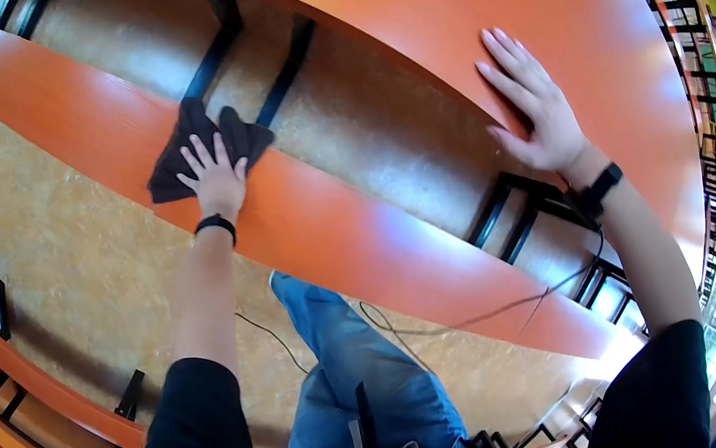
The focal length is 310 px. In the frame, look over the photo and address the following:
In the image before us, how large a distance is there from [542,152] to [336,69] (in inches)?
31.67

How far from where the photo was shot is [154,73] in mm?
711

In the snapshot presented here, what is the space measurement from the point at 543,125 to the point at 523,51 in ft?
0.28

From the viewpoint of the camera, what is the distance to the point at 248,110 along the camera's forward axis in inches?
34.36

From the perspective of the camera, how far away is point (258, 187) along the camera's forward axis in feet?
1.90

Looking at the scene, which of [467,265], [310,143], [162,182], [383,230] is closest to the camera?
[162,182]

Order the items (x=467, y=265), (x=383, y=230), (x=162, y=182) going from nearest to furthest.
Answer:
(x=162, y=182) → (x=383, y=230) → (x=467, y=265)

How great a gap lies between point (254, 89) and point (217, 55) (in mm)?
166

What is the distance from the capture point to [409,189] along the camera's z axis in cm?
108.5

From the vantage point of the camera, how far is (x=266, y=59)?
823 mm

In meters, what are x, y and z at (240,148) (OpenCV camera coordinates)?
(-0.225, -0.144, 0.554)

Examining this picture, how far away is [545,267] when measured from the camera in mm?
1416

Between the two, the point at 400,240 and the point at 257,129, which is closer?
the point at 257,129

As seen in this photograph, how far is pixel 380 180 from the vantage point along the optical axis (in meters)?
1.06

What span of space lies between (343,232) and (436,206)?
573mm

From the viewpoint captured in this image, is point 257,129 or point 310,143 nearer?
point 257,129

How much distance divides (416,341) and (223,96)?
1.24 metres

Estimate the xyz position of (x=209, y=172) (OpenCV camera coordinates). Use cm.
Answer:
(-27.6, -9.4, 53.0)

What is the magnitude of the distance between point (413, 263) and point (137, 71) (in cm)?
97.3

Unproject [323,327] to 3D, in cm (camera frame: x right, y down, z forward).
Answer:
(-7.7, 25.4, 72.8)

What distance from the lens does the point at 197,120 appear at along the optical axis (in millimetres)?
523

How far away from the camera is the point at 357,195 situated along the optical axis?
2.118 ft

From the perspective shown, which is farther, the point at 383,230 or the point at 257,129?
the point at 383,230
